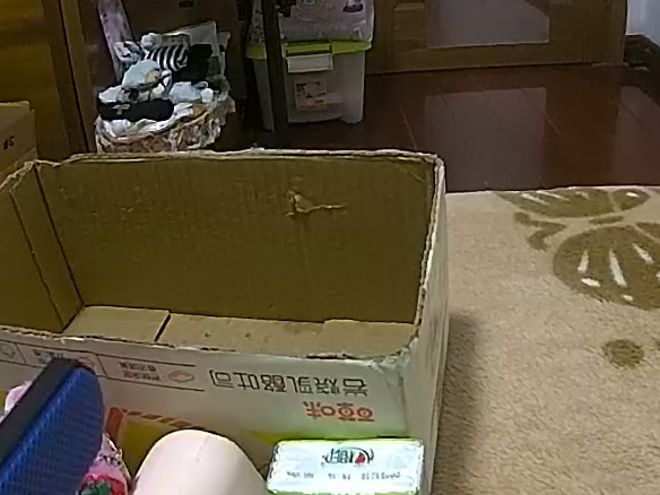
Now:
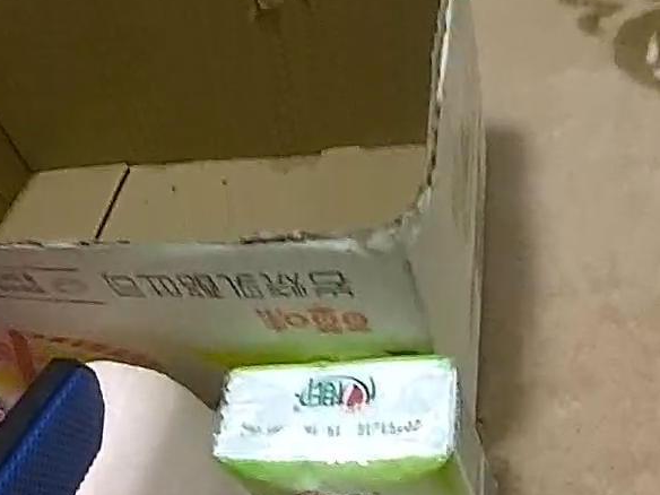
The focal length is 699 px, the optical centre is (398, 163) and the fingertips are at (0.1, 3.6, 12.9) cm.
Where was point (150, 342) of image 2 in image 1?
[221, 423]
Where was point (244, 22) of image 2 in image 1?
[282, 218]
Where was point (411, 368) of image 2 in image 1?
[396, 445]
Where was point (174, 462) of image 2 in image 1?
[237, 493]
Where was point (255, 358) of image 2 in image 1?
[295, 436]
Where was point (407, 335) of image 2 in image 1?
[395, 425]
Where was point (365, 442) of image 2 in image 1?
[365, 484]
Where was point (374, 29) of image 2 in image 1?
[378, 237]
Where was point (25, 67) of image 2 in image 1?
[102, 222]
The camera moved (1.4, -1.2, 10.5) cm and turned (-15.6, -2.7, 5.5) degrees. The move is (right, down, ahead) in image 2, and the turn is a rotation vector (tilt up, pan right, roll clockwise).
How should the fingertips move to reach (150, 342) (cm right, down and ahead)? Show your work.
Match in image 1: (221, 423)
Lens distortion: large, but it mostly cancels out here
With the camera's turn undone = (221, 423) rotated by (15.6, 2.7, -5.5) degrees = (281, 233)
Parallax in x = 281 - 150 = 131 px
Pixels from centre = 281 - 398 = -117 px
Depth = (focal length * move right - pixels from centre * move ahead) / parallax = (699 * 1.4 - (-117) * 10.5) / 131 = (978.6 - (-1228.5)) / 131 = 2207.1 / 131 = 16.8 cm
Right of the camera: about -6.4 cm
Down from the camera: about 4.6 cm
From the fingertips = (right, down, depth) - fingertips = (-6.4, 4.6, 16.8) - (0.1, 3.6, 12.9) = (-6.5, 1.0, 3.9) cm
Is that point where the fingertips would close? no
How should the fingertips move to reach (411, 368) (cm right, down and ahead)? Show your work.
Match in image 1: (396, 445)
Lens distortion: too large to triangulate
Depth by eye: about 14.5 cm
Right of the camera: about 0.3 cm
Down from the camera: about 4.4 cm
From the fingertips = (right, down, depth) - fingertips = (0.3, 4.4, 14.5) - (0.1, 3.6, 12.9) = (0.2, 0.8, 1.6) cm
Is that point where the fingertips would close? maybe
